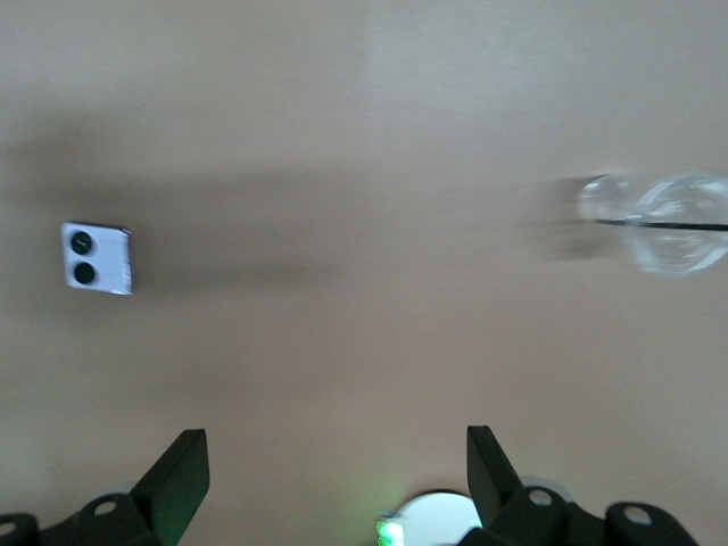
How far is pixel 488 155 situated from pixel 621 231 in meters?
0.20

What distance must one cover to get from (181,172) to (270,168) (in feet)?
0.35

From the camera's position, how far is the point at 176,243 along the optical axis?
55.3 cm

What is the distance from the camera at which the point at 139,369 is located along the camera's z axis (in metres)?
0.62

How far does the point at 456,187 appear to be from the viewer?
527 mm

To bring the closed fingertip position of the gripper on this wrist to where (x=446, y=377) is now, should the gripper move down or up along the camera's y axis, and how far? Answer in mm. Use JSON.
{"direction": "down", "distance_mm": 84}

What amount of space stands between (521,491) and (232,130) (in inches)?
19.44

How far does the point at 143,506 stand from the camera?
0.11 m

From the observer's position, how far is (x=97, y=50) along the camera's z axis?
1.568ft

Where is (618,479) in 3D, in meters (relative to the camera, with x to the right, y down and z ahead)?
(0.391, 0.319, 0.679)

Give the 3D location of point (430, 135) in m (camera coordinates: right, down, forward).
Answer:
(0.073, -0.160, 0.507)

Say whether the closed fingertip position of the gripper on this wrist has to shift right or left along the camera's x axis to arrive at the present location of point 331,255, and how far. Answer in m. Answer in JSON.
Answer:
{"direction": "left", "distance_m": 0.034}

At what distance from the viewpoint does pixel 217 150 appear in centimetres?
51.3

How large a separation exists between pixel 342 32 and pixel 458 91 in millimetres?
142

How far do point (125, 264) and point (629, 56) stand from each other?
2.075 ft

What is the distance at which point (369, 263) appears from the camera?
1.838 ft

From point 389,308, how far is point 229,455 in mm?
344

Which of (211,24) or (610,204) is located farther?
(610,204)

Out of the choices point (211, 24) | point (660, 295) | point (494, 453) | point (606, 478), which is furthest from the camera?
point (606, 478)

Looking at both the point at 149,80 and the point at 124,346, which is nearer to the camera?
the point at 149,80

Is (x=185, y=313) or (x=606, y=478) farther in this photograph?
(x=606, y=478)

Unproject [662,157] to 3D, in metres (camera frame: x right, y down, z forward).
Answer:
(0.347, -0.138, 0.512)

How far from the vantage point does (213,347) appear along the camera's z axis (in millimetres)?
604

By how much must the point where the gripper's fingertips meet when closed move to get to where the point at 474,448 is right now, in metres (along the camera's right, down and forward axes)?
(0.045, -0.005, -0.026)

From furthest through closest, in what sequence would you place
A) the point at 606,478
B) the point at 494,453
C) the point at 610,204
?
1. the point at 606,478
2. the point at 610,204
3. the point at 494,453

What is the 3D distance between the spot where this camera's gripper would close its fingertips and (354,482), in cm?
58.4

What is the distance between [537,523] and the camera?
0.311 ft
